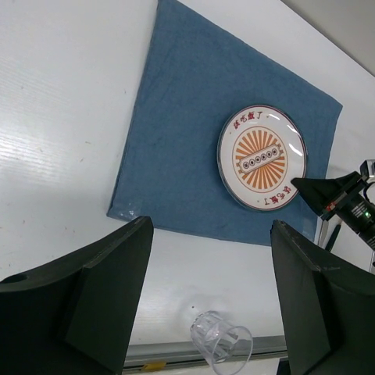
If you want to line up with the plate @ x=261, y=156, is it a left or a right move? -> right
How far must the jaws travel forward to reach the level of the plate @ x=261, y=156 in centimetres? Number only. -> 33.4
